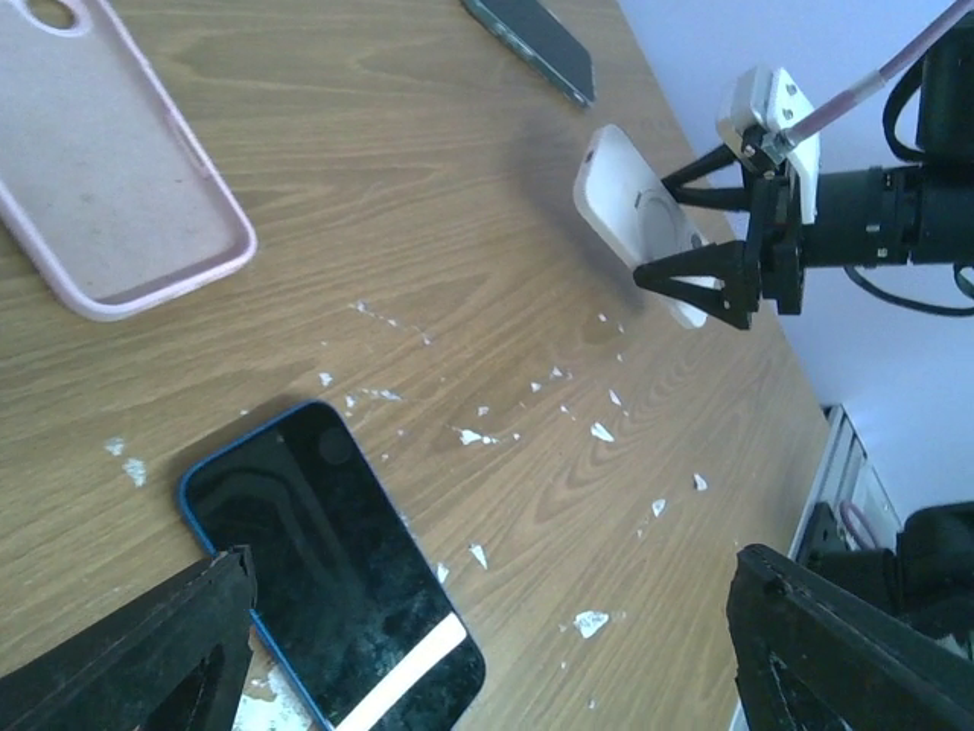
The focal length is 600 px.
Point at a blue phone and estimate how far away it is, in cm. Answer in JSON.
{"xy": [356, 617], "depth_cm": 23.0}
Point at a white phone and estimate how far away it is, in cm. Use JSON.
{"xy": [624, 201], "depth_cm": 38.9}
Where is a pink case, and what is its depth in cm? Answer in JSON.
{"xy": [116, 204], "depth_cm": 22.1}
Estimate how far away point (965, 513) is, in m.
0.46
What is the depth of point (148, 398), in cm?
21.2
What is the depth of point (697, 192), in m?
0.43
